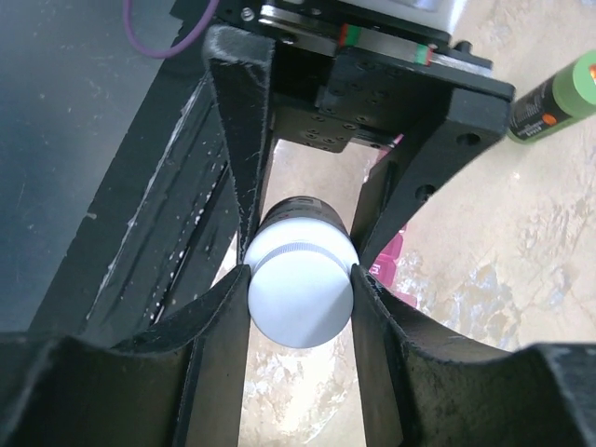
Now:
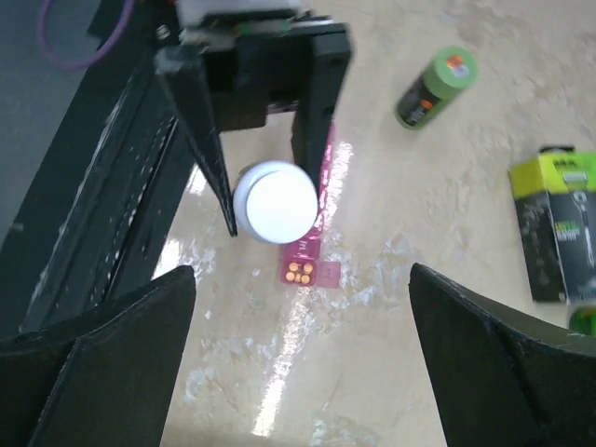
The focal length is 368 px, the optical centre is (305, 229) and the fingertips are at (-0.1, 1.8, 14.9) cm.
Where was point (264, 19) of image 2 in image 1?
[391, 33]
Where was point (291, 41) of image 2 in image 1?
[418, 81]
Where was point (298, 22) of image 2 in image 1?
[441, 57]
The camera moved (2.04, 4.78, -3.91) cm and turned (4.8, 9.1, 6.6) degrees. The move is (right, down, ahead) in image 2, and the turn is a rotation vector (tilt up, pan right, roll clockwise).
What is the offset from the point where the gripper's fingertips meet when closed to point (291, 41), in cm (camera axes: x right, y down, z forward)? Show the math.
Same point in image 1: (418, 81)
Lens distortion: small
Without the rotation = (418, 81) rotated by (-4.8, -9.1, -6.6) degrees = (340, 112)
Shift in y = 112 - 41 = 71 px
Pixels from centre = 112 - 229 = -117 px
Depth = (focal length * move down - pixels from centre * move ahead) / shift = (368 * 4.78 - (-117) * (-3.91)) / 71 = (1759.04 - 457.47) / 71 = 1301.57 / 71 = 18.3 cm
Right of the camera = (x - centre x) * depth / focal length = (291 - 305) * 18.3 / 368 = -0.7 cm
Down from the camera = (y - centre y) * depth / focal length = (41 - 229) * 18.3 / 368 = -9.3 cm
Offset = (right, down, depth) - fingertips = (-0.7, -9.3, 18.3) - (-0.1, 1.8, 14.9) = (-0.6, -11.1, 3.4) cm
Would the fingertips close on that exact spot? no
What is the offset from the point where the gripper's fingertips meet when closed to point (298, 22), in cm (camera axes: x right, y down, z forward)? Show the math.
Same point in image 1: (441, 57)
Lens distortion: small
Without the rotation = (441, 57) rotated by (-4.8, -9.1, -6.6) degrees = (357, 89)
Shift in y = 89 - 22 = 67 px
Pixels from centre = 89 - 229 = -140 px
Depth = (focal length * move down - pixels from centre * move ahead) / shift = (368 * 4.78 - (-140) * (-3.91)) / 67 = (1759.04 - 547.4) / 67 = 1211.64 / 67 = 18.1 cm
Right of the camera = (x - centre x) * depth / focal length = (298 - 305) * 18.1 / 368 = -0.3 cm
Down from the camera = (y - centre y) * depth / focal length = (22 - 229) * 18.1 / 368 = -10.2 cm
Offset = (right, down, depth) - fingertips = (-0.3, -10.2, 18.1) - (-0.1, 1.8, 14.9) = (-0.2, -12.0, 3.2) cm
Would the fingertips close on that exact spot? no
